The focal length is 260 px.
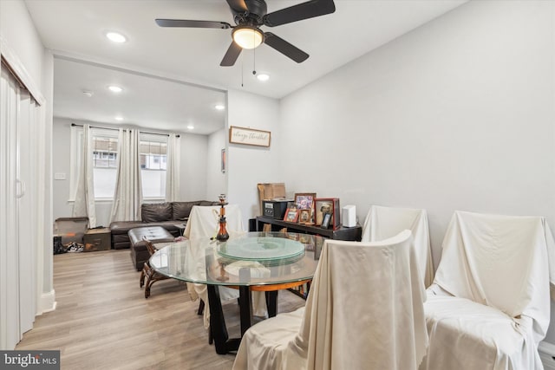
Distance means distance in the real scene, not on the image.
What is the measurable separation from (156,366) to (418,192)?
7.84 ft

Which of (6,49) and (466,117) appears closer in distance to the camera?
(6,49)

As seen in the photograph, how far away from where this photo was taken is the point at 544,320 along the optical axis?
1.34m

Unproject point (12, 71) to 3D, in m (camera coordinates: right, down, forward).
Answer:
(-1.78, -0.76, 1.72)

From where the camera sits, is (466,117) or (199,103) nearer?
(466,117)

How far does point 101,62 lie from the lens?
2797mm

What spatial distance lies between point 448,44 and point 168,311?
342 centimetres

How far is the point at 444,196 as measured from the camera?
6.71 ft

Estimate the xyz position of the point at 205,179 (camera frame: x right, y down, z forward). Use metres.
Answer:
(-1.95, -0.14, 6.89)

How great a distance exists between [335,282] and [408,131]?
190 centimetres

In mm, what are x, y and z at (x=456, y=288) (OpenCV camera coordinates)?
(1209, 697, 1725)

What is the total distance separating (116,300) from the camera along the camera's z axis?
274cm

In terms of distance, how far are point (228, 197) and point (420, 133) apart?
2388 millimetres

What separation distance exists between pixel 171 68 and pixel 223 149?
303 cm

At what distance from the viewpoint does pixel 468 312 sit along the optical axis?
56.4 inches

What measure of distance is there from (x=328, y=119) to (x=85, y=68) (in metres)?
2.96

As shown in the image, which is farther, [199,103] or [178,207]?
[178,207]

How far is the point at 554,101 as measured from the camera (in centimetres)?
153

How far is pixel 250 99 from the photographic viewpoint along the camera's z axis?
12.1ft

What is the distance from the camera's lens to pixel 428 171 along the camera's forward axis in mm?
2145

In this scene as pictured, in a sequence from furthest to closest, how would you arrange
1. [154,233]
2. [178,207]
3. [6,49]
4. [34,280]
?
1. [178,207]
2. [154,233]
3. [34,280]
4. [6,49]

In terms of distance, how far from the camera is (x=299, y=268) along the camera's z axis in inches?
59.5

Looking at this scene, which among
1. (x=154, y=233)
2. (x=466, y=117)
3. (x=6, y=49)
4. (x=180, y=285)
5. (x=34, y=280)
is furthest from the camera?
(x=154, y=233)
